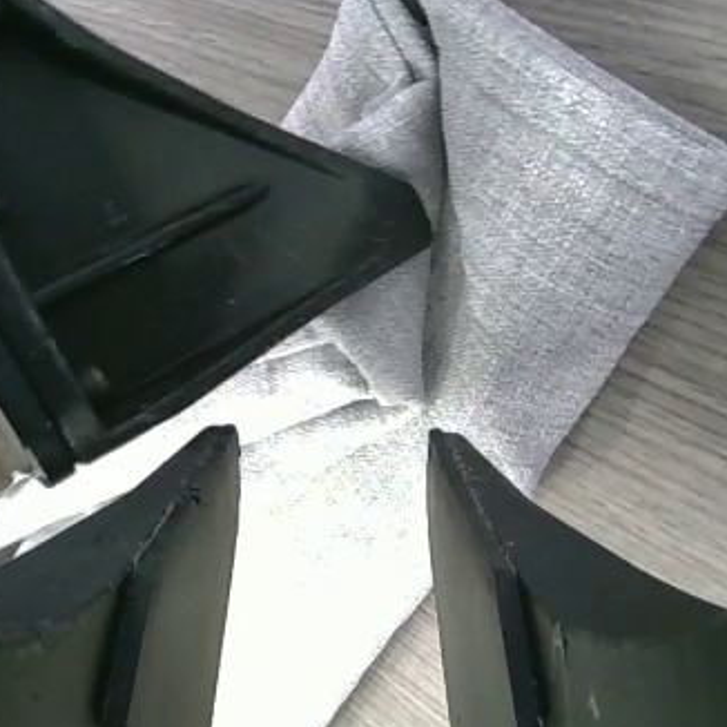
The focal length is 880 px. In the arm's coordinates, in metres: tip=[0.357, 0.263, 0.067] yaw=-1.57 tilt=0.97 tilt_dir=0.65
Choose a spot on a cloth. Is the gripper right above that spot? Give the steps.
Cloth: pixel (572, 195)
Going straight down, the gripper lands at: (455, 412)
Gap right in the picture ≈ 0.027 m
Gap up in the picture ≈ 0.043 m
Picture right, in the arm's axes = (cos(yaw), sin(yaw)) = (cos(-1.57), sin(-1.57)) = (0.001, -1.000)
Picture up, in the arm's axes = (-sin(yaw), cos(yaw)) = (1.000, 0.001)
Move = gap right × picture right + gap up × picture up = 0.027 × (0.001, -1.000) + 0.043 × (1.000, 0.001) = (0.043, -0.027) m
Goal = tip + move = (0.357, 0.263) + (0.043, -0.027) = (0.400, 0.236) m
Length of the move = √(0.043² + (-0.027)²) = 0.051 m
Lined up (within 0.02 m)? 0.051 ≥ 0.02, so no
